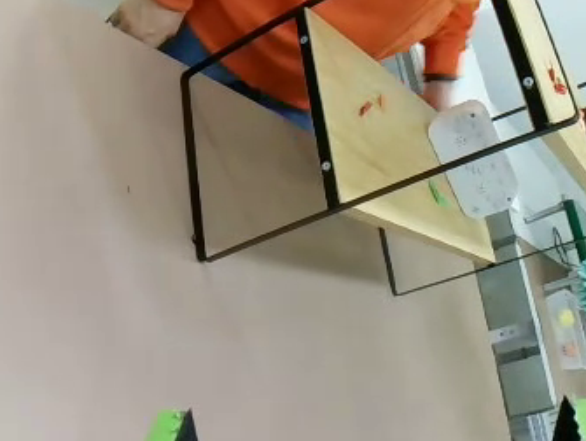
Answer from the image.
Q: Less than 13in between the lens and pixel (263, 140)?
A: No
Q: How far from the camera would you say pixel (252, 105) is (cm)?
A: Maybe 73.9cm.
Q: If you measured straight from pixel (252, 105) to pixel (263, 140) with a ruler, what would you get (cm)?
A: Somewhere around 4.5cm.
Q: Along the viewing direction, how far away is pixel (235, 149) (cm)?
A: The camera is 67.7cm from pixel (235, 149).
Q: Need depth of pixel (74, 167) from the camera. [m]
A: The camera is 0.485m from pixel (74, 167).
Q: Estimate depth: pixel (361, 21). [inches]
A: I'd say 27.3in.
